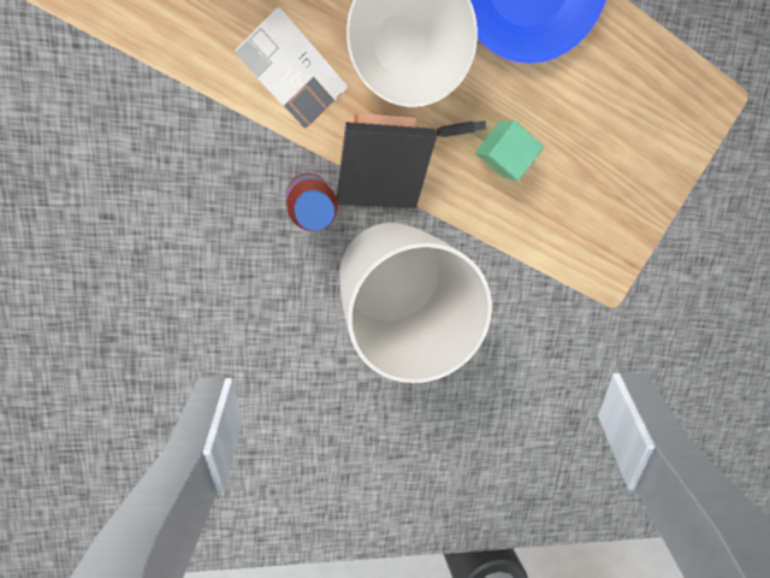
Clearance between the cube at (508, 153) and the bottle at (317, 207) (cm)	14 centimetres
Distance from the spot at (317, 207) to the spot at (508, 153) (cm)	19 centimetres
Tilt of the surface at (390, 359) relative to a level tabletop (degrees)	88 degrees
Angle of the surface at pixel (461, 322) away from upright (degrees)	2 degrees
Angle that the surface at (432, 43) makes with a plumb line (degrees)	39 degrees
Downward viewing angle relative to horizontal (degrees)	70 degrees
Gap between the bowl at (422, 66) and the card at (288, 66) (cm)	3 centimetres
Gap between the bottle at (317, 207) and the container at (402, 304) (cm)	3 centimetres
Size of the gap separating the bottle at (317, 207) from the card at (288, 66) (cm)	4 centimetres
